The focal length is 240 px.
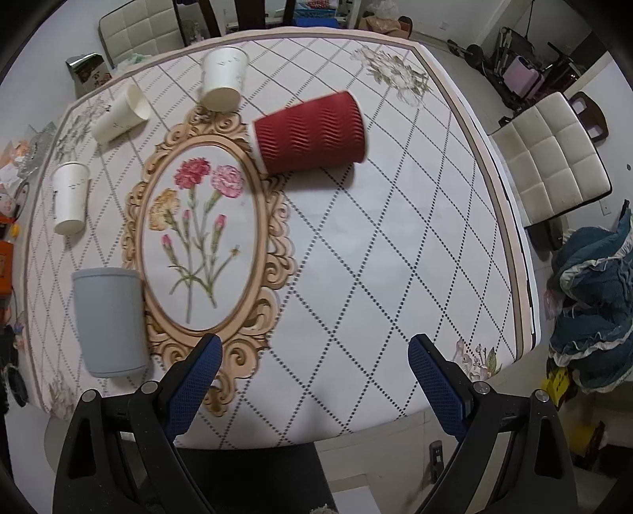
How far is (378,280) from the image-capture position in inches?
9.99

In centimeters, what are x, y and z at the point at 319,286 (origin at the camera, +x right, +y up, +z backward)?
(0.5, -1.9, -24.7)

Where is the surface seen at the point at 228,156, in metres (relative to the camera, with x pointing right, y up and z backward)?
(-0.105, 0.136, -0.261)

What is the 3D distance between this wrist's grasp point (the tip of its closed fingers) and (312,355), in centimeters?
11.8

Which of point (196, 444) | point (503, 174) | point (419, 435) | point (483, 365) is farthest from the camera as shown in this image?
point (419, 435)

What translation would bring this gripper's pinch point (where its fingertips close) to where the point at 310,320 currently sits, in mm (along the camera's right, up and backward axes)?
(-5, -16, -112)

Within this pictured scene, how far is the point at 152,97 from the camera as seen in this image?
27.0 cm

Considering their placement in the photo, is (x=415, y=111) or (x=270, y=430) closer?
(x=270, y=430)

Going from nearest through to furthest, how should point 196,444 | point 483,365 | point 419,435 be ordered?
point 196,444 < point 483,365 < point 419,435

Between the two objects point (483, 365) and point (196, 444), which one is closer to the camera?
point (196, 444)

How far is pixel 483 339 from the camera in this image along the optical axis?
0.254m

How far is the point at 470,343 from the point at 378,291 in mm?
148

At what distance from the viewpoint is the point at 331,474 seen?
830 mm

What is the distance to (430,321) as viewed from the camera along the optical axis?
25.2 cm

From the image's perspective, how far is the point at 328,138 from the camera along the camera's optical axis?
206 millimetres

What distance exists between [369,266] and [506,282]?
0.220 m

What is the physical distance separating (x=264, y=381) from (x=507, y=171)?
3.382ft

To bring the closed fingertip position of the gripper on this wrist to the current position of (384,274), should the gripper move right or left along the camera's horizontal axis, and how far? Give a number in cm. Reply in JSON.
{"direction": "right", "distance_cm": 7.4}

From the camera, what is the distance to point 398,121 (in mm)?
294

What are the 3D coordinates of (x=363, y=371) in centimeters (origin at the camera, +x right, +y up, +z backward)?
(5.1, -10.8, -23.7)

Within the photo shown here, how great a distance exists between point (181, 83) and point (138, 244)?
0.292 metres

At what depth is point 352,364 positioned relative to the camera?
0.779 ft

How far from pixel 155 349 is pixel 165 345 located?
0.016m

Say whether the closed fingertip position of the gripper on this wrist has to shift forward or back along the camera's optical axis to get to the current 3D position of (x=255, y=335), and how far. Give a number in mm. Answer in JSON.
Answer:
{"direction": "forward", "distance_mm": 105}

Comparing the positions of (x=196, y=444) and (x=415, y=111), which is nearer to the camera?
(x=196, y=444)

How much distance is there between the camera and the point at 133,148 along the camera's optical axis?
253mm

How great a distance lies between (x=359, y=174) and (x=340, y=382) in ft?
0.770
